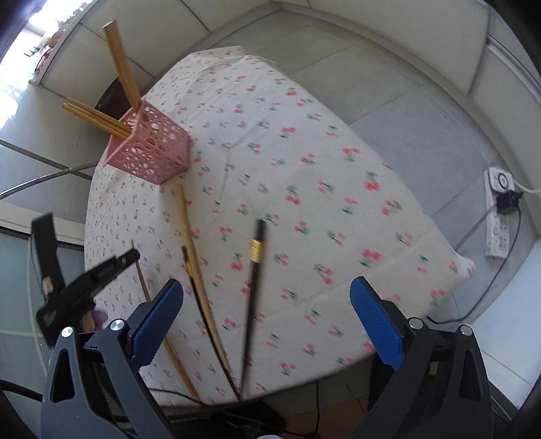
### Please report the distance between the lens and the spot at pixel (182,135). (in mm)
268 mm from the camera.

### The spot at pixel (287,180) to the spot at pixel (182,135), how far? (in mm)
About 178 mm.

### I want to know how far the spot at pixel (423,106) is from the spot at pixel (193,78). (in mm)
Somewhere around 572 mm.

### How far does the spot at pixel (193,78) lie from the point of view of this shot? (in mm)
That's 316 mm.

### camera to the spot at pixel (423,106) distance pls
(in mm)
378 mm.

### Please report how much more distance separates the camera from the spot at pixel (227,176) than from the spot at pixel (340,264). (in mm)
It's 67 mm deeper.

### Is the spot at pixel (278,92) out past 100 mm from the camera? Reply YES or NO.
YES

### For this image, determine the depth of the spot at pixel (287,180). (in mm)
Roughly 203 mm.

